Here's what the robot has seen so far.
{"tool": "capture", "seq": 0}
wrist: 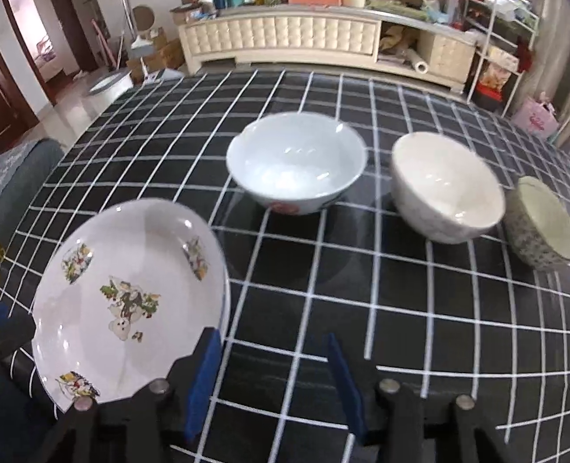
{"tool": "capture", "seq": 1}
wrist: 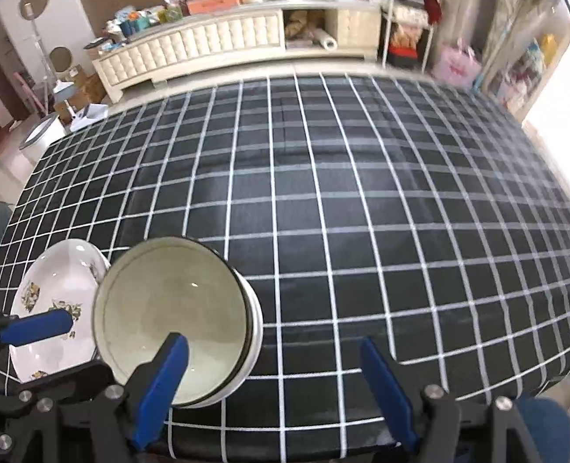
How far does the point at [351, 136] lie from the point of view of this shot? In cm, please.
around 35.7 centimetres
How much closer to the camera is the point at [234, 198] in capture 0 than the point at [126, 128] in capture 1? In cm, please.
15.9 centimetres
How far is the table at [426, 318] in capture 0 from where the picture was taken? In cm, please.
around 18.6 centimetres
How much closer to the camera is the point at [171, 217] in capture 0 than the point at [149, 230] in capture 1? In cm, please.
9.1 centimetres
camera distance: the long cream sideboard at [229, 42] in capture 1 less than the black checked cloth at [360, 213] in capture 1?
no
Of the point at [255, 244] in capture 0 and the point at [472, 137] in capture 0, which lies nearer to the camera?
the point at [255, 244] in capture 0
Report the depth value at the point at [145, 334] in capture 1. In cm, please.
around 15.8 centimetres
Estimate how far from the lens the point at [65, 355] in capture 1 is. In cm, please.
around 18.7 centimetres
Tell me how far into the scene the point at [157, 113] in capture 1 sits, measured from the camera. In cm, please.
around 43.0 centimetres
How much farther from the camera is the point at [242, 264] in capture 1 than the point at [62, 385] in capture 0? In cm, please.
14.3 centimetres
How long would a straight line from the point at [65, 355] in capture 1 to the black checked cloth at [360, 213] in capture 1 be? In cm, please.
around 36.0 centimetres
